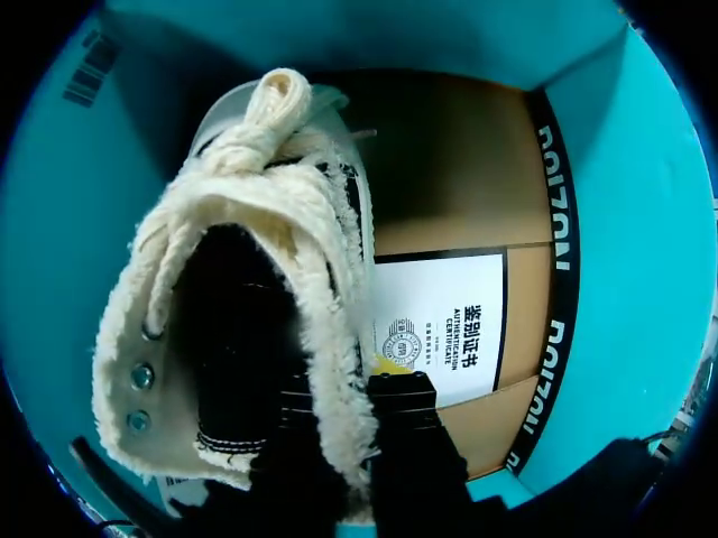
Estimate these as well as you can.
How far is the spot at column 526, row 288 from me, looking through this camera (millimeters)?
145
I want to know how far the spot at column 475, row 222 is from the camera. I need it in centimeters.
14.1
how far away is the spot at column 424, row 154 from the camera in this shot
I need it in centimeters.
13.7
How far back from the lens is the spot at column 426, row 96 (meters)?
0.132
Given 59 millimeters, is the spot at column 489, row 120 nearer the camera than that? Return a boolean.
False
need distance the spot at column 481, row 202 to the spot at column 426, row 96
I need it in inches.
3.4
